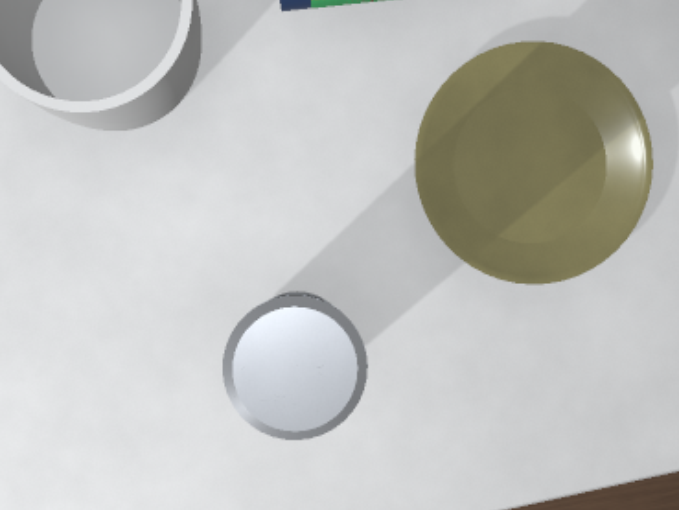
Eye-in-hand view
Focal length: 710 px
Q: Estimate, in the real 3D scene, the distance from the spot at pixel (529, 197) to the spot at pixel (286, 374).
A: 0.202 meters
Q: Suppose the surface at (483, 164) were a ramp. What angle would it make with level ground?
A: 0 degrees
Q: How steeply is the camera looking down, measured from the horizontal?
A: 86 degrees
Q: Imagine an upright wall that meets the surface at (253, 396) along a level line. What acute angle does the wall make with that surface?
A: 89 degrees
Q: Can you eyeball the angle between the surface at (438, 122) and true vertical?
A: 70 degrees
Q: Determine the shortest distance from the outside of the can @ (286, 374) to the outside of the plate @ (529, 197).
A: 0.068 meters
